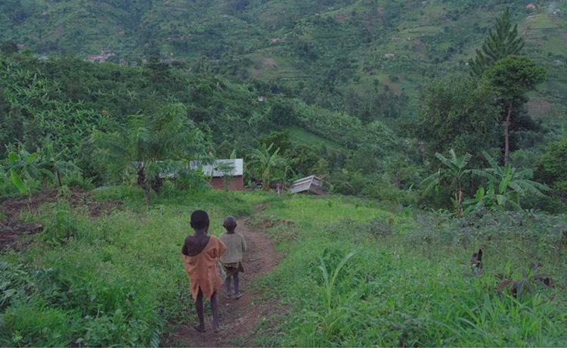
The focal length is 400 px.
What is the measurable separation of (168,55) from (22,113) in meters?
52.8

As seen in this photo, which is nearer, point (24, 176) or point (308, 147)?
point (24, 176)

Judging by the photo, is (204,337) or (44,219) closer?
(204,337)

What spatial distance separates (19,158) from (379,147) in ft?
135

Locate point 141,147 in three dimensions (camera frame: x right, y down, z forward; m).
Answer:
(-3.66, -0.67, 10.23)

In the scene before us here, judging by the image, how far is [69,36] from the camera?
255 ft

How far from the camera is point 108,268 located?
4.39 m

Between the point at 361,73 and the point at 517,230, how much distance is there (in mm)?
74351

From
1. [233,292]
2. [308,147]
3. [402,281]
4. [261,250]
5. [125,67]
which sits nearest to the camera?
[402,281]

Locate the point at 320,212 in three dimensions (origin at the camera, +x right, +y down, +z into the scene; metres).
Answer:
(1.05, 1.09, 11.30)

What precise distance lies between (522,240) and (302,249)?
119 inches

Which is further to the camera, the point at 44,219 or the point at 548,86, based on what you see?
the point at 548,86

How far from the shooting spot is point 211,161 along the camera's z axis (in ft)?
41.9

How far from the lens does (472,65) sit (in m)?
27.4

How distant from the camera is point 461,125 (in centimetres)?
1728

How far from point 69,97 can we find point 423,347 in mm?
35157

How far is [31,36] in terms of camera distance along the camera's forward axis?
7812cm

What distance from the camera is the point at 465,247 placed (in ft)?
16.8

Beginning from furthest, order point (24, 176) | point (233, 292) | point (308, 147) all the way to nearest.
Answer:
1. point (308, 147)
2. point (24, 176)
3. point (233, 292)

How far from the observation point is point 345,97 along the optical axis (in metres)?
64.7

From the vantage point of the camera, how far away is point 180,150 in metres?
10.9

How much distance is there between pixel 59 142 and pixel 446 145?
78.2 feet

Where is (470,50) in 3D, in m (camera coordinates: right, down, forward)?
(35.67, -23.57, 75.50)
